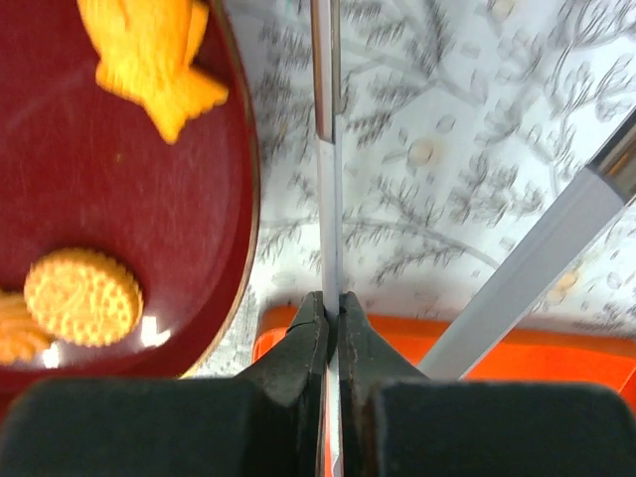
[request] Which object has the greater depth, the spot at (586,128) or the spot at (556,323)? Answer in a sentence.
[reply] The spot at (556,323) is more distant.
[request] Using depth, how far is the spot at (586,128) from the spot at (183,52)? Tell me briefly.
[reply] Estimated: 14.6 cm.
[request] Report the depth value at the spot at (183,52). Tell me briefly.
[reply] Maybe 13.5 cm.
